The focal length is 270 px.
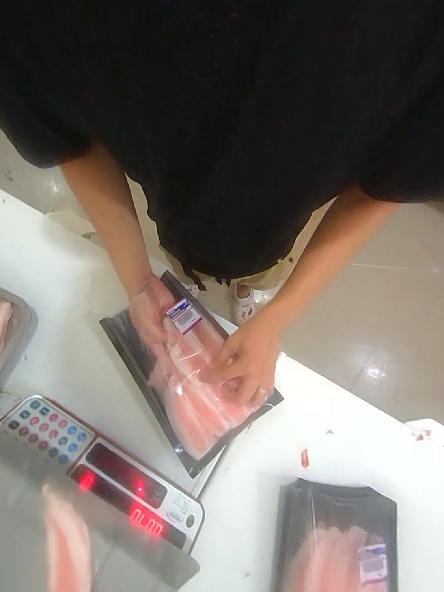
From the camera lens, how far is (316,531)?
16.97 inches

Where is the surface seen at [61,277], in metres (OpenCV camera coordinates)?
(-0.321, -0.037, 0.539)

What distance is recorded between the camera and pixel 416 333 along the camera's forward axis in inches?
58.93

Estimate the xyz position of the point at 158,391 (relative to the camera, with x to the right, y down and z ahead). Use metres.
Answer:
(-0.109, 0.164, 0.460)

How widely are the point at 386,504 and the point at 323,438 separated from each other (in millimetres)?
136

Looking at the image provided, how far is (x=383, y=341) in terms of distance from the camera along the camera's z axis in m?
1.522

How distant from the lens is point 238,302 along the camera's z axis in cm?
144.8

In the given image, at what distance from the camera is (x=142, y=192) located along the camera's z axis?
1.614 ft

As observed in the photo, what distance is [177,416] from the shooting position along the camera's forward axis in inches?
17.82

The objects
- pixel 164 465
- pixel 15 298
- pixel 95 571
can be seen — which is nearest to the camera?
pixel 95 571

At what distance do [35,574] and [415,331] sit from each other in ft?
5.763

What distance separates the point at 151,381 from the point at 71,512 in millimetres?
191

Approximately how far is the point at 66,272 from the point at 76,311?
8.4 centimetres

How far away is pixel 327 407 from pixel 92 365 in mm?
439

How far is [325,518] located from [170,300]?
1.440 feet

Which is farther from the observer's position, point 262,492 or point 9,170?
point 9,170

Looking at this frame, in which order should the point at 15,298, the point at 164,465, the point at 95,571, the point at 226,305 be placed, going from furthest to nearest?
1. the point at 226,305
2. the point at 15,298
3. the point at 164,465
4. the point at 95,571

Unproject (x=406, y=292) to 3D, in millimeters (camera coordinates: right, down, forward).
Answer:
(1046, -19, 1520)

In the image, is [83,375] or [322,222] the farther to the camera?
[83,375]

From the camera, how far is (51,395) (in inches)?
19.56

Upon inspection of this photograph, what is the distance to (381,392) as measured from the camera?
146.3 cm

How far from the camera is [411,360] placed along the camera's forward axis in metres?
1.472
